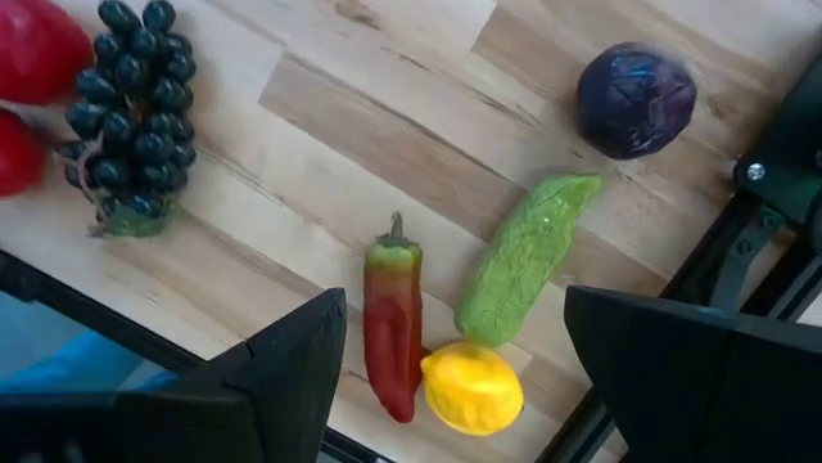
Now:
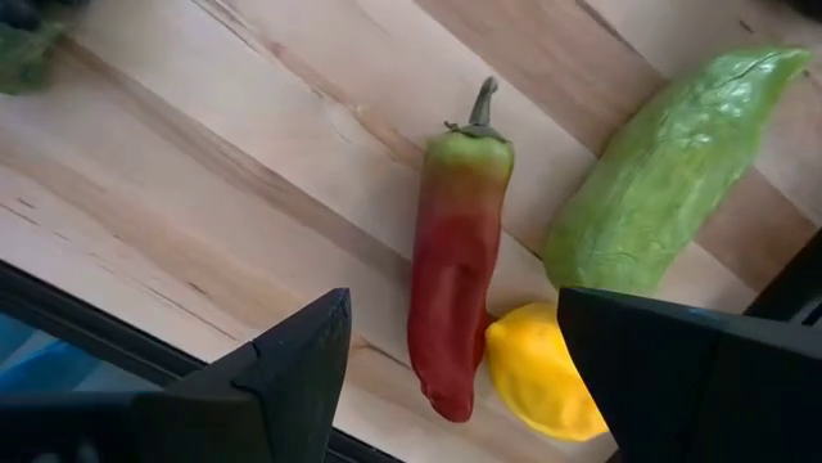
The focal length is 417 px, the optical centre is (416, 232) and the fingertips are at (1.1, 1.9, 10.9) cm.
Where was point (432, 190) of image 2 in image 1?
[368, 278]
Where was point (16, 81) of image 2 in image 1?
[152, 230]
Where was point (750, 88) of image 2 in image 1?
[559, 203]
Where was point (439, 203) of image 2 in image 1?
[373, 286]
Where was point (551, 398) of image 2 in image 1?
[455, 405]
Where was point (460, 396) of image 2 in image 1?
[403, 406]
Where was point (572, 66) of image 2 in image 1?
[463, 190]
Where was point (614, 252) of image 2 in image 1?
[480, 311]
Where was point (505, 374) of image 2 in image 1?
[428, 391]
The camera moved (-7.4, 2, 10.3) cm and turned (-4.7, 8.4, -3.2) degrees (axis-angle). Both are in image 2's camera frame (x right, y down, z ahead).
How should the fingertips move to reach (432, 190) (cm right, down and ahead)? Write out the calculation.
Match in image 1: (368, 278)
Lens distortion: small
Without the rotation = (368, 278) rotated by (4.7, -8.4, 3.2) degrees = (303, 240)
Parallax in x = 303 - 432 = -129 px
Pixels from centre = 303 - 416 = -113 px
Depth = (focal length · move right - pixels from centre · move ahead) / parallax = (417 · (-7.4) - (-113) · 10.3) / (-129) = (-3085.8 - (-1163.9)) / (-129) = -1921.9 / (-129) = 14.9 cm
Right of the camera = (x - centre x) · depth / focal length = (432 - 416) · 14.9 / 417 = 0.6 cm
Down from the camera = (y - centre y) · depth / focal length = (190 - 232) · 14.9 / 417 = -1.5 cm
Offset = (right, down, depth) - fingertips = (0.6, -1.5, 14.9) - (1.1, 1.9, 10.9) = (-0.5, -3.4, 4.0) cm
Between the fingers? no
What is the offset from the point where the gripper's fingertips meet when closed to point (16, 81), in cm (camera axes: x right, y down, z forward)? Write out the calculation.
Match in image 1: (152, 230)
Lens distortion: small
Without the rotation = (152, 230) rotated by (4.7, -8.4, 3.2) degrees = (57, 175)
Parallax in y = 175 - 81 = 94 px
Pixels from centre = 175 - 232 = -57 px
Depth = (focal length · move down - pixels from centre · move ahead) / parallax = (417 · 2 - (-57) · 10.3) / 94 = (834 - (-587.1)) / 94 = 1421.1 / 94 = 15.1 cm
Right of the camera ≈ -14.7 cm
Down from the camera ≈ -5.5 cm
Offset = (right, down, depth) - fingertips = (-14.7, -5.5, 15.1) - (1.1, 1.9, 10.9) = (-15.8, -7.4, 4.2) cm
Between the fingers? no
